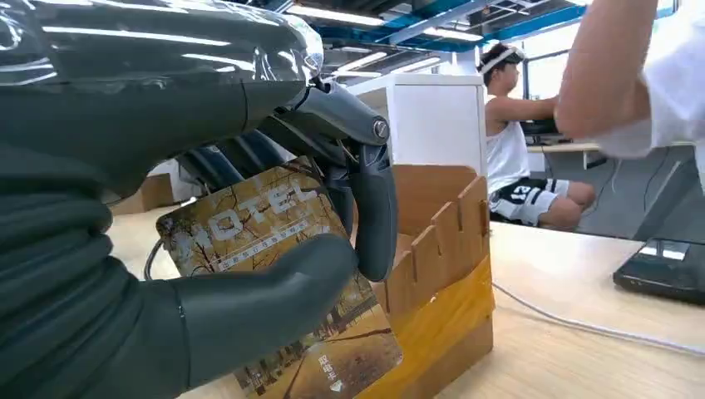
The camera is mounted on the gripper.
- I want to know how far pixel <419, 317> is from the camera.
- Roughly 19.7 centimetres.
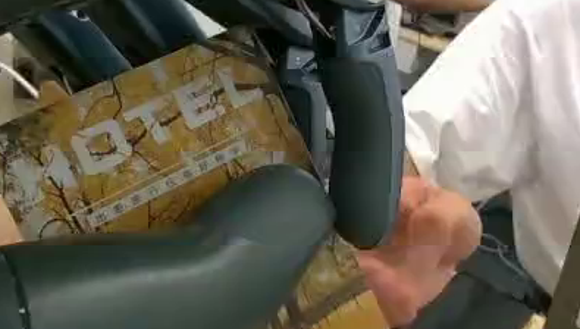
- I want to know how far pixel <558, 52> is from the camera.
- Roughly 60.0 centimetres.
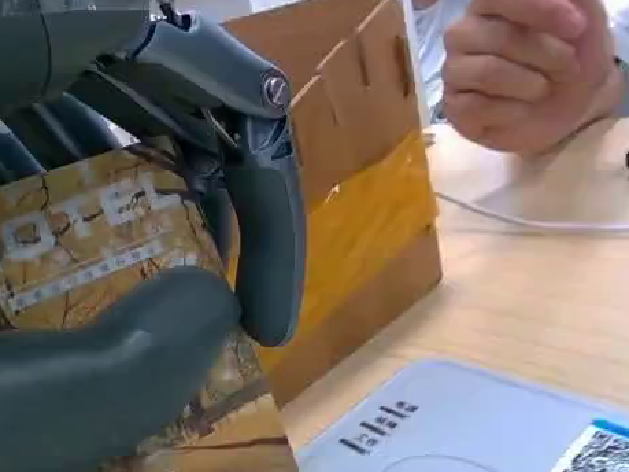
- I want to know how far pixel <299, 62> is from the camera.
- Roughly 27.5 centimetres.
